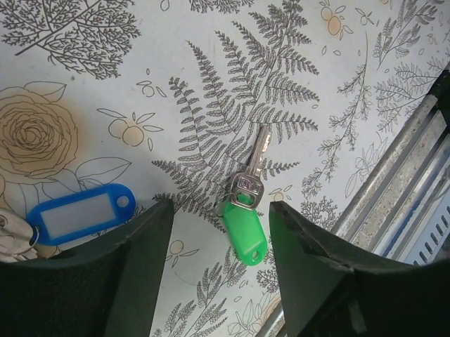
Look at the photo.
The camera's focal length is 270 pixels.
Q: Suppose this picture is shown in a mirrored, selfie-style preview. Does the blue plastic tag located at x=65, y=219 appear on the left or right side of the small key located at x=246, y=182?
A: Right.
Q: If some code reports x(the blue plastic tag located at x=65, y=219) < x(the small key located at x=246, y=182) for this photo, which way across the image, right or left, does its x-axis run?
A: Right.
